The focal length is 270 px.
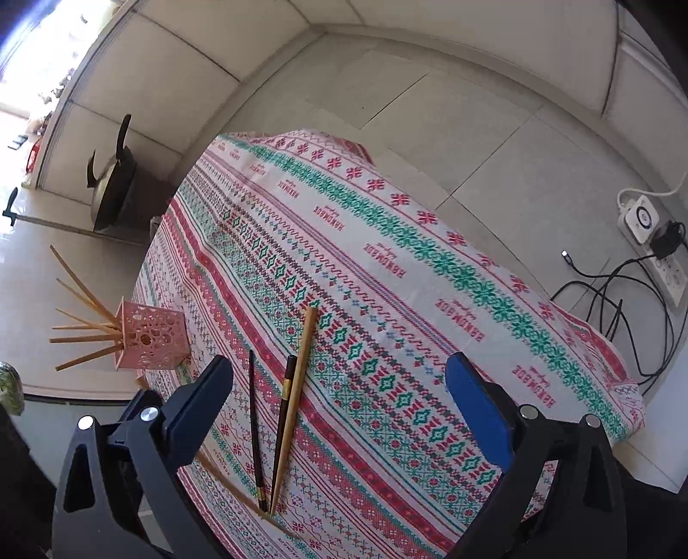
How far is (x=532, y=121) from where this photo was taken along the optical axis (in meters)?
0.366

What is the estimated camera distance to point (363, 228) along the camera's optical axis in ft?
0.704

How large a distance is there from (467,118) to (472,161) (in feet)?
0.407

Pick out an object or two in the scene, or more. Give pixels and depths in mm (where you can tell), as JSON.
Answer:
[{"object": "pink holder", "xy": [151, 340], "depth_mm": 274}, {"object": "power strip", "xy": [670, 275]}, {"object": "wok", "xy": [112, 189]}, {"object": "wooden chopstick", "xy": [297, 396], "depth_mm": 215}]

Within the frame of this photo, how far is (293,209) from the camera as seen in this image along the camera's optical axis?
0.858ft

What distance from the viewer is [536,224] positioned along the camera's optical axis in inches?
14.03

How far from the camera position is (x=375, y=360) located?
7.48 inches

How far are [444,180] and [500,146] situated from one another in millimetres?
148

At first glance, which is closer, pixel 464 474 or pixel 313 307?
pixel 464 474

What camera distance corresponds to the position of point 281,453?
0.212 meters

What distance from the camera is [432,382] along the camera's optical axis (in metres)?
0.167

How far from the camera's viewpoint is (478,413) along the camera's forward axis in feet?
0.255

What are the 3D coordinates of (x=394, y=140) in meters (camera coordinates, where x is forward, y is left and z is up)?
(0.525, -0.122, 0.323)

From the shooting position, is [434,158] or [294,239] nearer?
[294,239]

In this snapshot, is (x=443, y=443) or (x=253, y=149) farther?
(x=253, y=149)

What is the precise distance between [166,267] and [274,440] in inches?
13.33

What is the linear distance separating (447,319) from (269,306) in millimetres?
166

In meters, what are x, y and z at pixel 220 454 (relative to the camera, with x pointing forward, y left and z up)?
(0.261, 0.151, -0.216)
